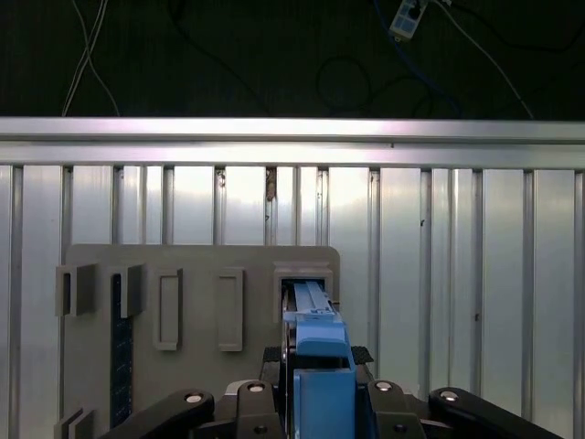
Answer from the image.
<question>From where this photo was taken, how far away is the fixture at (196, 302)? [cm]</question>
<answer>~27.0cm</answer>
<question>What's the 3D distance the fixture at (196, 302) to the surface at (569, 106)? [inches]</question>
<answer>~51.7in</answer>
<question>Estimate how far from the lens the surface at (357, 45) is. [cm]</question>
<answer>~110.1cm</answer>
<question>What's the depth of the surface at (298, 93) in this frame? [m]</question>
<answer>~1.102m</answer>
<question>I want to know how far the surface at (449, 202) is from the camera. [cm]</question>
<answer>~27.9cm</answer>
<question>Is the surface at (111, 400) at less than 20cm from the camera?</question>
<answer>no</answer>
